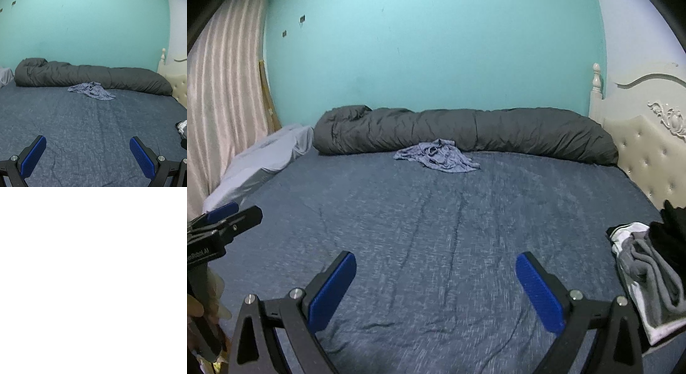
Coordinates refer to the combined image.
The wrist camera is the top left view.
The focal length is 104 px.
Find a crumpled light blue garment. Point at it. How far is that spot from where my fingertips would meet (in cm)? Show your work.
Where the fingertips would meet: at (87, 134), depth ≈ 13.1 cm
Crumpled light blue garment: at (92, 90), depth ≈ 84.2 cm
Forward = object depth - fingertip depth = 84.2 - 13.1 = 71.1 cm
Right of the fingertips ≈ 3.7 cm
Down from the fingertips ≈ -17.2 cm
Total distance = sqrt(forward^2 + right^2 + down^2) = sqrt(71.1^2 + 3.7^2 + (-17.2)^2) = 73.2 cm
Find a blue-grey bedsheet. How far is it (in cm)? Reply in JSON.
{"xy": [80, 125], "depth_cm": 53.9}
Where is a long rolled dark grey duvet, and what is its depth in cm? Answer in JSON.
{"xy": [87, 76], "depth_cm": 89.1}
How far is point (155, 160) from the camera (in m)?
0.066
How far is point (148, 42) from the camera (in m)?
0.962
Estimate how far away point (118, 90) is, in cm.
92.7
